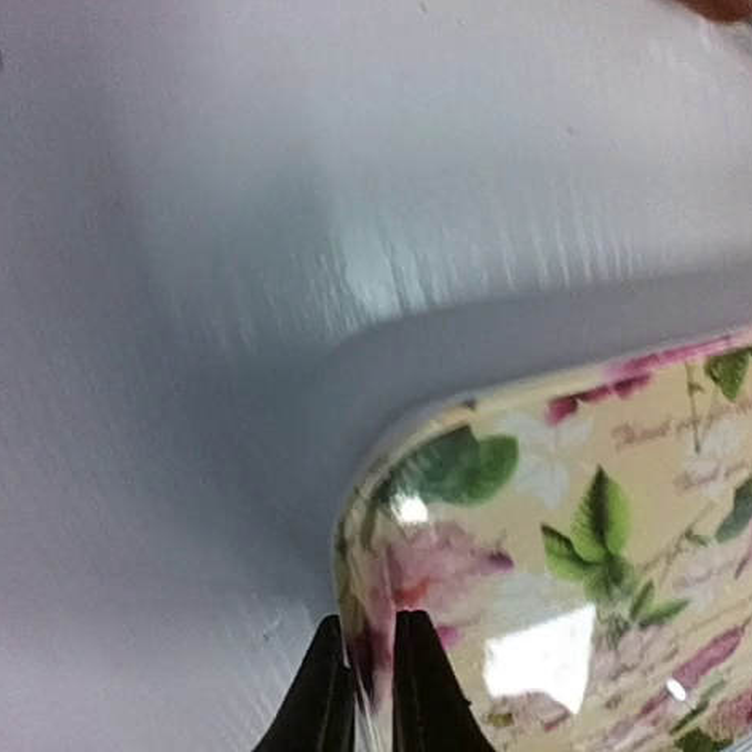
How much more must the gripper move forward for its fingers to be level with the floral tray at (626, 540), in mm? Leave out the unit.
20
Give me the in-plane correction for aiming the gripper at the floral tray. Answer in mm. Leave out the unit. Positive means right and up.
[+56, +2]
